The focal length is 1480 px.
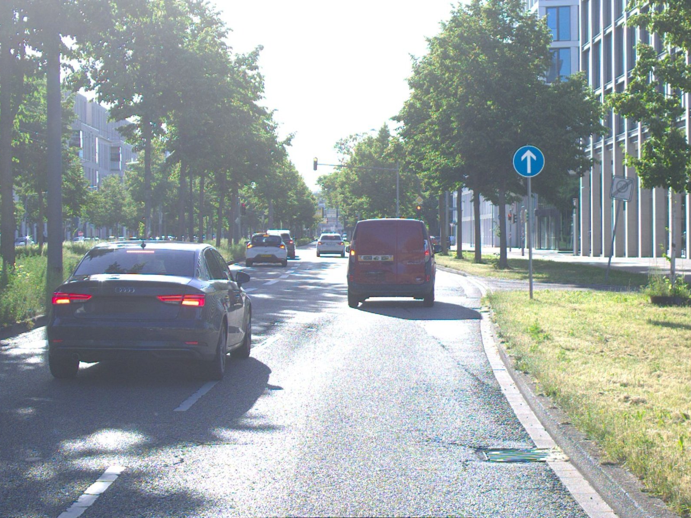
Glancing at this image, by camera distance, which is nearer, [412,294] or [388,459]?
[388,459]

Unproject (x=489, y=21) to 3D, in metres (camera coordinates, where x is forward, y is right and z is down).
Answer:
(56.46, 5.50, -9.03)

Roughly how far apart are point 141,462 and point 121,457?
0.21 meters

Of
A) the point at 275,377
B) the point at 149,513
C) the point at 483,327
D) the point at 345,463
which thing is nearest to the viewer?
the point at 149,513

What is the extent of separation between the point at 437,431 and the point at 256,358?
5921 millimetres

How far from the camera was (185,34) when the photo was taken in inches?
1779

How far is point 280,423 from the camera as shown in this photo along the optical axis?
11794 mm

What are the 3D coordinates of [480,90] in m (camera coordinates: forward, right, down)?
(53.94, 4.90, -6.10)

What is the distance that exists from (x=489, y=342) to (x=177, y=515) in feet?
40.8

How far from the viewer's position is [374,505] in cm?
835

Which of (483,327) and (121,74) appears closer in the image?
(483,327)

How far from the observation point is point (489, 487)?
9066 millimetres

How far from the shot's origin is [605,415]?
10.9m

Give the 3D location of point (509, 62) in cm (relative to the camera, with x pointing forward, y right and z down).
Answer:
(5362, 595, -707)

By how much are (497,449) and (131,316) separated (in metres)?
4.25

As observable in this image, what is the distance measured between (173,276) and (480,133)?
41.0 metres

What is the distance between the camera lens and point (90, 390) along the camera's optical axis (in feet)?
45.4

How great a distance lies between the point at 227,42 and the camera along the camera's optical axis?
4686 cm

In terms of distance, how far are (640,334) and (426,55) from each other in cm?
4793

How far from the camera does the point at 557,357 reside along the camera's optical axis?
15.4 metres

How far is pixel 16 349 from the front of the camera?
59.9 feet

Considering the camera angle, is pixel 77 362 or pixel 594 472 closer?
pixel 594 472

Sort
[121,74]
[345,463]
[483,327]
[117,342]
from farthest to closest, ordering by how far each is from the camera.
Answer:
[121,74] > [483,327] > [117,342] > [345,463]
